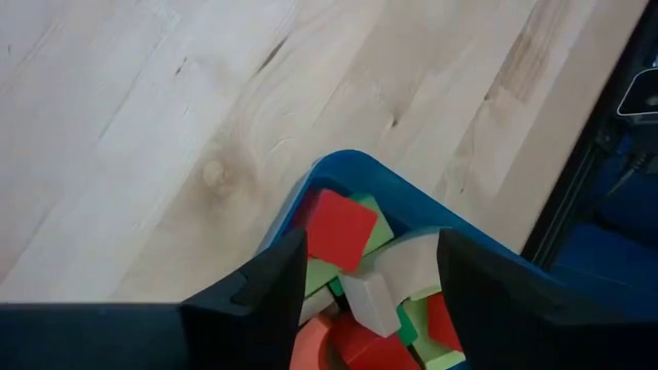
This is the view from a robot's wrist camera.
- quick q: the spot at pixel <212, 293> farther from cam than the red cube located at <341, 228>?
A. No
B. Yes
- A.
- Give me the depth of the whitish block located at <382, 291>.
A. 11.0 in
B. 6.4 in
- B.
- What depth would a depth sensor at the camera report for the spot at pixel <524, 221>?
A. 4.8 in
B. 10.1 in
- B.
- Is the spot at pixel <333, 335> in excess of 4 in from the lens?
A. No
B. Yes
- B.
